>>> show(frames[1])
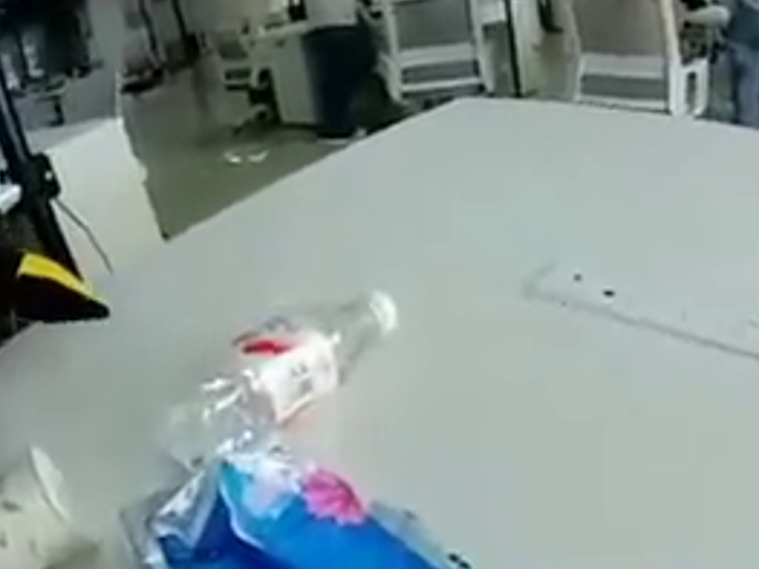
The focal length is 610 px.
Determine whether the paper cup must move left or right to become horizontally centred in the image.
right
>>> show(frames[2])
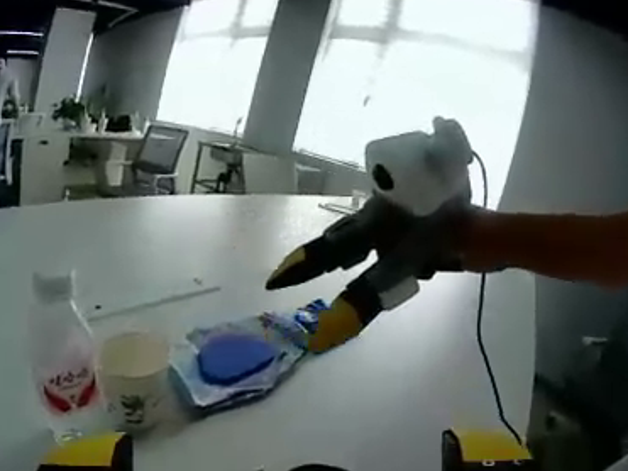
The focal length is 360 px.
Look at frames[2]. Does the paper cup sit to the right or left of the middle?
left
